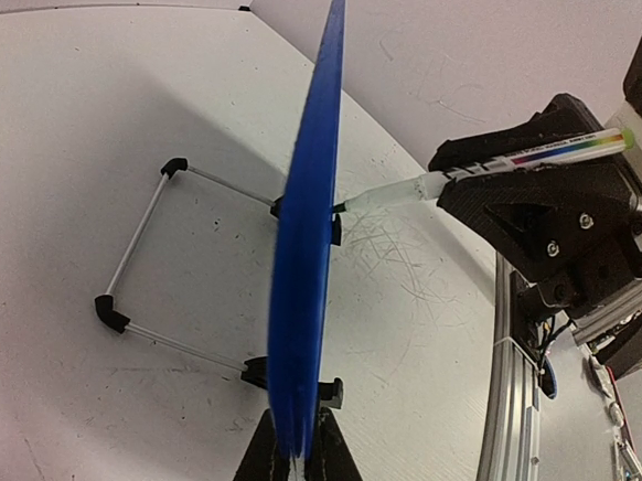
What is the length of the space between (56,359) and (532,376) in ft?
1.85

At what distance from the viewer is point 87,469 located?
5.50 inches

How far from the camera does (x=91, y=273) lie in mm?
204

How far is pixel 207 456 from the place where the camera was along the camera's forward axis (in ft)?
0.61

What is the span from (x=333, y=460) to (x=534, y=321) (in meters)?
0.61

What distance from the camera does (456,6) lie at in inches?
22.51

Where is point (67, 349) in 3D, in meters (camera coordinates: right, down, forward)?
(-0.139, 0.062, 0.169)

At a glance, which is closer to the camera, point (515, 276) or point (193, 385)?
point (193, 385)

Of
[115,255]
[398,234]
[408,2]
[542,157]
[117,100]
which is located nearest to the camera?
[542,157]

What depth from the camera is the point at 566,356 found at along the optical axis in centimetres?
63.8

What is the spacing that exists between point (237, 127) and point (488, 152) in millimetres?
318

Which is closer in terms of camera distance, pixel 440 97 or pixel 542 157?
pixel 542 157

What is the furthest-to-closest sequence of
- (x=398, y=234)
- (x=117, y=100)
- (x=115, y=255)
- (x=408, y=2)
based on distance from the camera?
(x=408, y=2)
(x=398, y=234)
(x=117, y=100)
(x=115, y=255)

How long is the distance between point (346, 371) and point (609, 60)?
685 millimetres

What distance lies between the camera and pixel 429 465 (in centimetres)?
27.9

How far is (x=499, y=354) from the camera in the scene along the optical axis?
0.46m

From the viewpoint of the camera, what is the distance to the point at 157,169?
0.941 feet

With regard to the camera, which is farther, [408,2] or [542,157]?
[408,2]

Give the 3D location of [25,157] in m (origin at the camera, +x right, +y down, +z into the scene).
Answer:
(-0.214, -0.060, 0.210)

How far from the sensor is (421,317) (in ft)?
1.31

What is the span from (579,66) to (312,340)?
738 millimetres

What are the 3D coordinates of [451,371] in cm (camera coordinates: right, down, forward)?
(14.3, 14.2, 37.6)

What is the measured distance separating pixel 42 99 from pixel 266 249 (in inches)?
9.49
